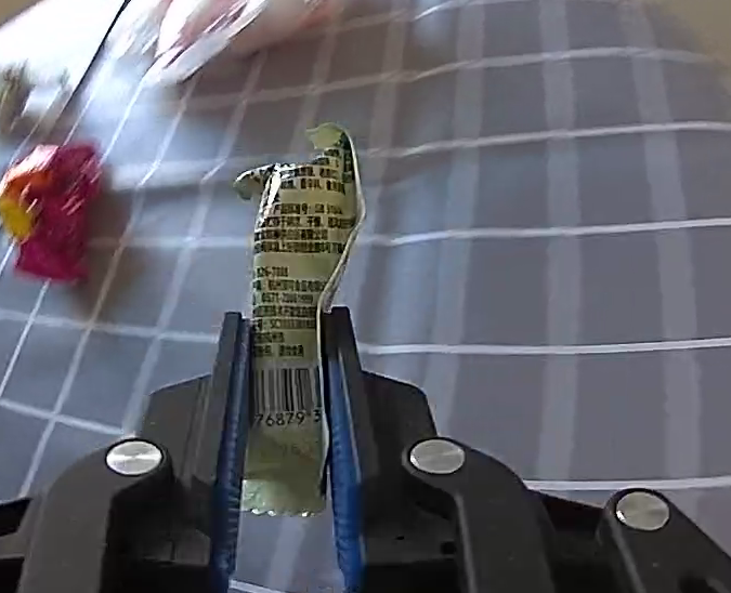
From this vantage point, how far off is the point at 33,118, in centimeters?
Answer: Close to 33.1 cm.
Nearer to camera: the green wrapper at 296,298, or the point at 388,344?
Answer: Should be the green wrapper at 296,298.
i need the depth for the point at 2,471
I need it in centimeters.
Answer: Depth: 21.7 cm.
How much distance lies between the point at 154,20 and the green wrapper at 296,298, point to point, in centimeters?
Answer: Just about 21.3 cm.
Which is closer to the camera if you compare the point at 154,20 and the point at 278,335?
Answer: The point at 278,335 is the nearer one.
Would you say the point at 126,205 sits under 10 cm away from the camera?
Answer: no
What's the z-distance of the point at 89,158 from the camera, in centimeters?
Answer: About 27.9 cm from the camera.
